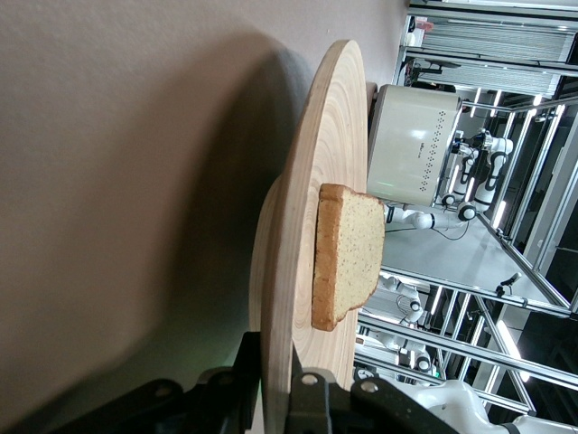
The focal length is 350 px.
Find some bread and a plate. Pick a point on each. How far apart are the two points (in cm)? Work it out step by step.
Bread: pixel (348, 257), depth: about 19.6 cm
Plate: pixel (307, 271), depth: about 18.1 cm
Gap in the image plane: about 2.4 cm
Depth gap = 19.6 - 18.1 = 1.5 cm
Total distance = sqrt(gap in the image plane^2 + depth gap^2) = sqrt(2.4^2 + 1.5^2) = 2.8 cm
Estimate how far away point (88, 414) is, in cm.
9.8
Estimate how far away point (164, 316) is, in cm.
14.0
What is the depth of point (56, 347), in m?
0.092
